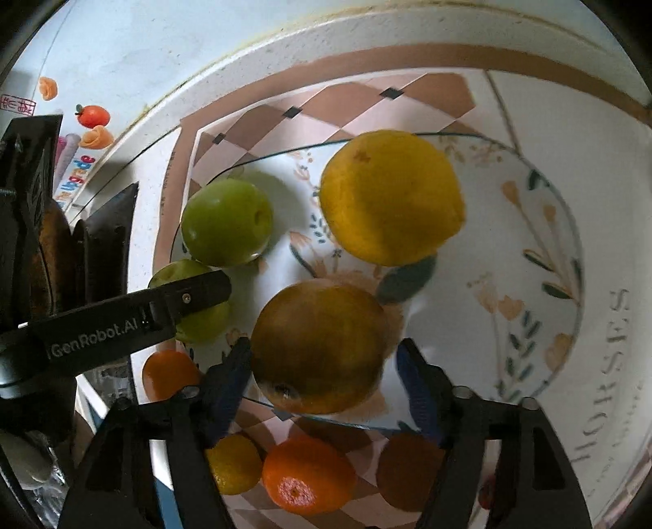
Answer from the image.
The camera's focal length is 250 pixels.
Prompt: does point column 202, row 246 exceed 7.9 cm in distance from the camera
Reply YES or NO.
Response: YES

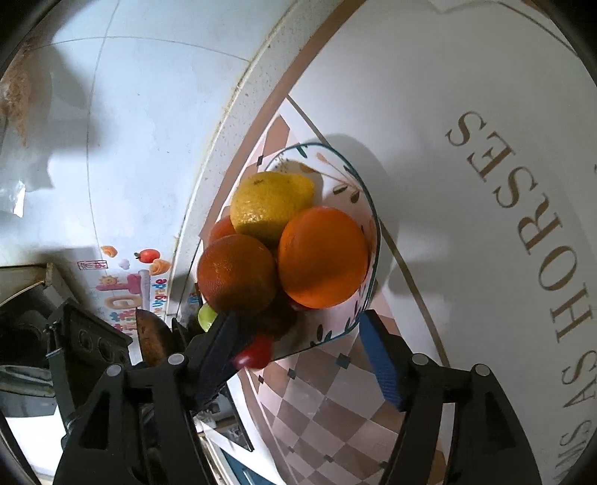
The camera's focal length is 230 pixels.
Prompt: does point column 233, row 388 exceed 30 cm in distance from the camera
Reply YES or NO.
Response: YES

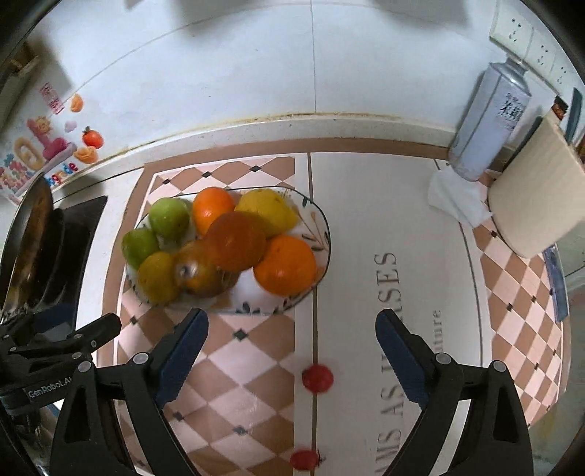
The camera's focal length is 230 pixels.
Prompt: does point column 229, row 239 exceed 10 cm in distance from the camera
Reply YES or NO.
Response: YES

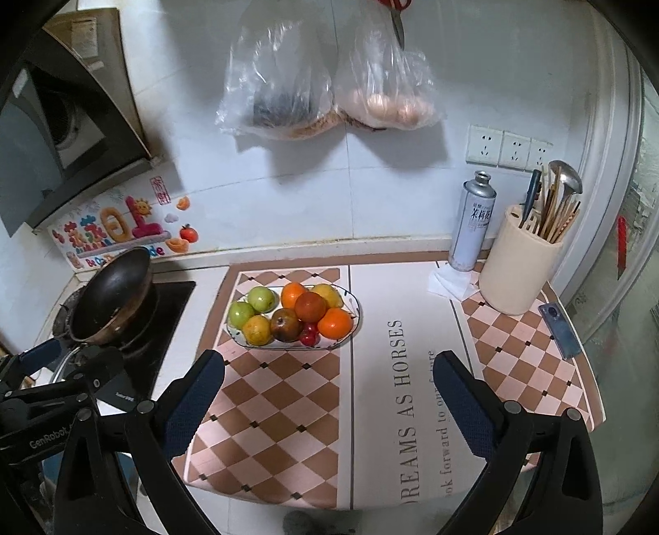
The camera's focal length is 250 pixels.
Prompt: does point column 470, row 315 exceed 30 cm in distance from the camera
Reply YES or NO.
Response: YES

